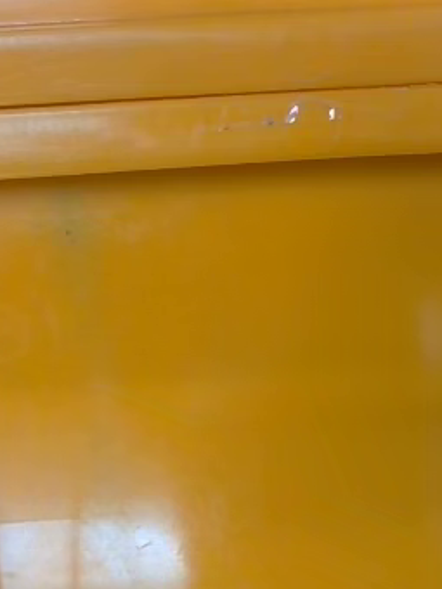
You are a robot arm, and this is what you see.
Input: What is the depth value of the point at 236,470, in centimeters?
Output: 25.8 cm.
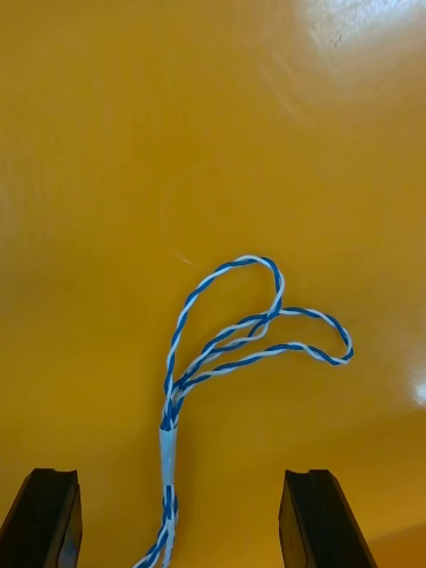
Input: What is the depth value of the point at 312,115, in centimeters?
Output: 12.5 cm.
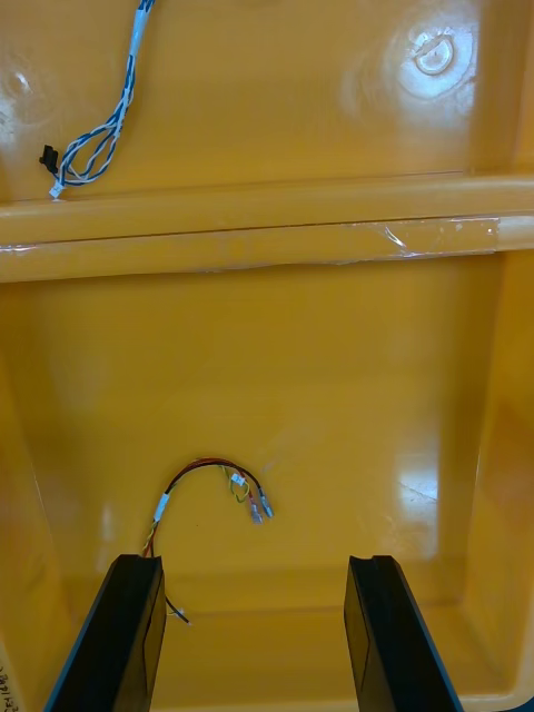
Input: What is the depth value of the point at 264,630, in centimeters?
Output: 32.7 cm.
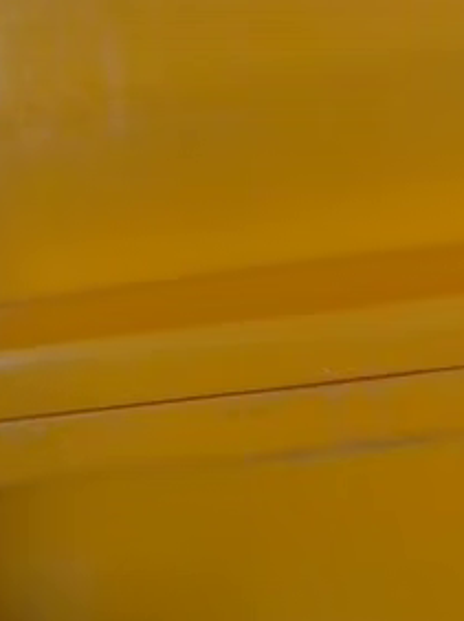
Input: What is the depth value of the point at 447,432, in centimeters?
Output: 18.2 cm.
